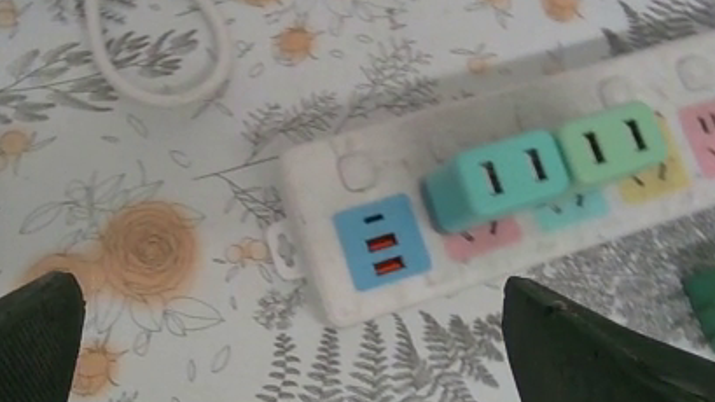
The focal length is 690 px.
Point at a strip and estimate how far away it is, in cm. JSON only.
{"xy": [322, 175], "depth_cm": 28.6}
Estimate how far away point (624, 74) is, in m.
0.310
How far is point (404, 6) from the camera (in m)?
0.339
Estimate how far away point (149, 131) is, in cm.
31.3
